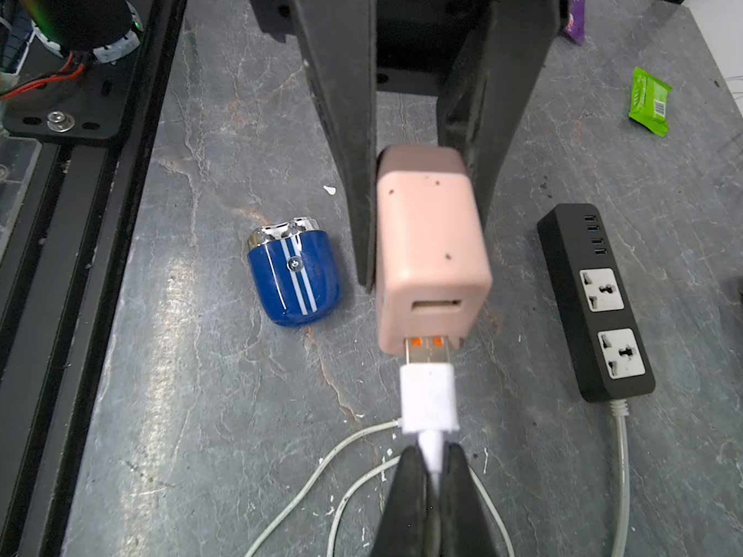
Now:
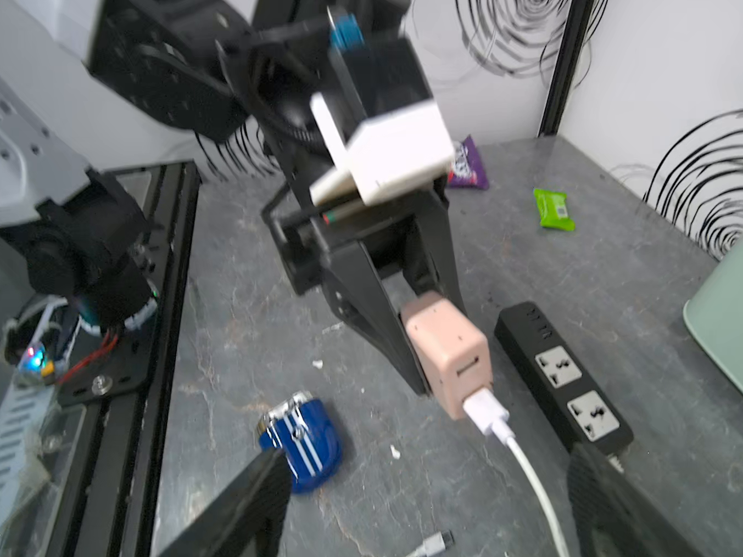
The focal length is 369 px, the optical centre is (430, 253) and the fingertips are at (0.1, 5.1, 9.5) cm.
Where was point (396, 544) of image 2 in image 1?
[379, 406]
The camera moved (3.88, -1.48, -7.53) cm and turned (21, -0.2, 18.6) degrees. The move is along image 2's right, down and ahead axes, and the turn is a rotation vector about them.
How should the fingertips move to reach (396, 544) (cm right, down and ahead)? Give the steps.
Same point in image 1: (379, 406)
Lens distortion: small, but non-square pixels can throw off triangulation
Depth ≈ 28.2 cm
Right of the camera ≈ -2.6 cm
Down from the camera ≈ 20.8 cm
From the fingertips = (right, down, depth) − fingertips = (-2.6, 20.8, 28.2) − (0.1, 5.1, 9.5) = (-2.7, 15.7, 18.7) cm
Would the fingertips close on that exact spot? no
